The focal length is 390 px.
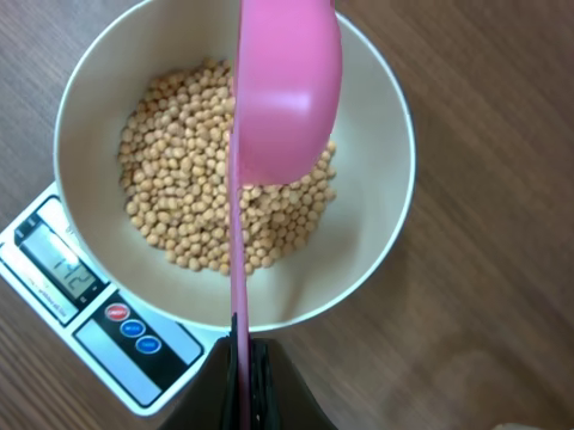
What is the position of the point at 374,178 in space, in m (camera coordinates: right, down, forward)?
(0.046, -0.020, 0.213)

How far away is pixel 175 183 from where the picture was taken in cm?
21.7

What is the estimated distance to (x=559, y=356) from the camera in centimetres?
30.8

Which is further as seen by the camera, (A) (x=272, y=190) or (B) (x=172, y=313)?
(A) (x=272, y=190)

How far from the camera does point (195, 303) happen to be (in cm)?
18.4

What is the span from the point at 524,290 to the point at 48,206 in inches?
13.57

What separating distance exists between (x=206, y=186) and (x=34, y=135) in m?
0.144

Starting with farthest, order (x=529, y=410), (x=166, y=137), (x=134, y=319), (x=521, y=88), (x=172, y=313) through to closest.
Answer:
1. (x=521, y=88)
2. (x=529, y=410)
3. (x=134, y=319)
4. (x=166, y=137)
5. (x=172, y=313)

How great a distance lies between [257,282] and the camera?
0.222m

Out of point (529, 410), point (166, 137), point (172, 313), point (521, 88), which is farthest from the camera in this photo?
point (521, 88)

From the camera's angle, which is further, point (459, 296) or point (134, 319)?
point (459, 296)

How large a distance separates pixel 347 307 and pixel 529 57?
0.255 metres

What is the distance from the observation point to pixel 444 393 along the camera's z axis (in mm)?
288

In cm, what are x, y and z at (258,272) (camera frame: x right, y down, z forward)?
(-1.7, 3.4, 22.9)

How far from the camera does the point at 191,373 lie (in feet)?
0.784

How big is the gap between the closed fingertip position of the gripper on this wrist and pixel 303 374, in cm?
19.3

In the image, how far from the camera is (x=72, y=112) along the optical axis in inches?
6.68

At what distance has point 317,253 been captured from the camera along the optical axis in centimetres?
22.5

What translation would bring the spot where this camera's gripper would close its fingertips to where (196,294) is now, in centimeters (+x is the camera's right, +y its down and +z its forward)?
(-3.7, 0.6, 10.1)

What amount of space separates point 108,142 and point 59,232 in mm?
75

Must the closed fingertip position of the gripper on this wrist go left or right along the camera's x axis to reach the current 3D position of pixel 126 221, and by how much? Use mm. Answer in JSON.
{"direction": "left", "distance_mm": 80}

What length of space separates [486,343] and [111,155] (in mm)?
289

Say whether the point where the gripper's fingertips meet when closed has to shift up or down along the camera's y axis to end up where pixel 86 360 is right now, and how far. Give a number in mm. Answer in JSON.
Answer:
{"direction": "down", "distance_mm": 57}

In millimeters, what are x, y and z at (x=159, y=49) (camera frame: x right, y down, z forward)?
(-69, -90, 204)

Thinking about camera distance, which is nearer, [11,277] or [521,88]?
[11,277]

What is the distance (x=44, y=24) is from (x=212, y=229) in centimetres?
20.5

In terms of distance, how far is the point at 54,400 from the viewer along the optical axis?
0.239 metres
